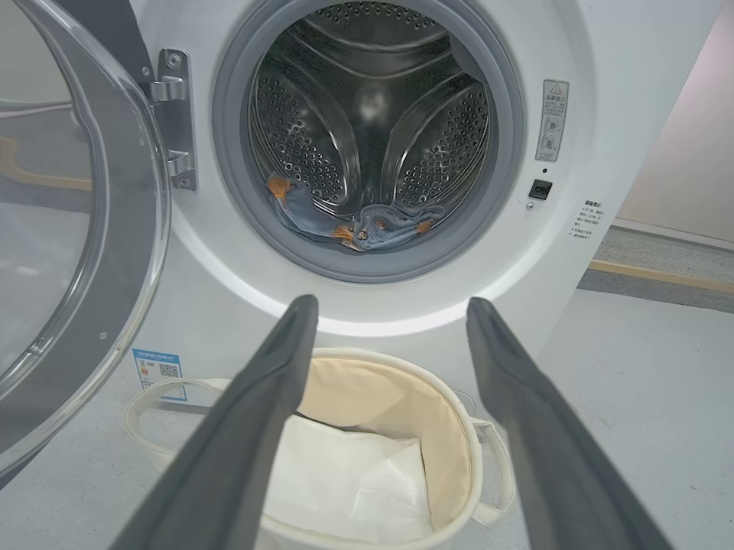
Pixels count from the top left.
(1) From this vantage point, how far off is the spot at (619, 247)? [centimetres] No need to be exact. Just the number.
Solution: 124
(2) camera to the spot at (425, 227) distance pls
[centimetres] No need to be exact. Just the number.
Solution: 53
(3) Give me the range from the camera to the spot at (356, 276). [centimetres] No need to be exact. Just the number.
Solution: 51
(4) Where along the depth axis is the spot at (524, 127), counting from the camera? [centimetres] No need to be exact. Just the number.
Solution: 38
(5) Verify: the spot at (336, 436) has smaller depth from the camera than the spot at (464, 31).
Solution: No.
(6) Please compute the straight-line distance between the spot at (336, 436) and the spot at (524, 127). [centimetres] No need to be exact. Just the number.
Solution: 49
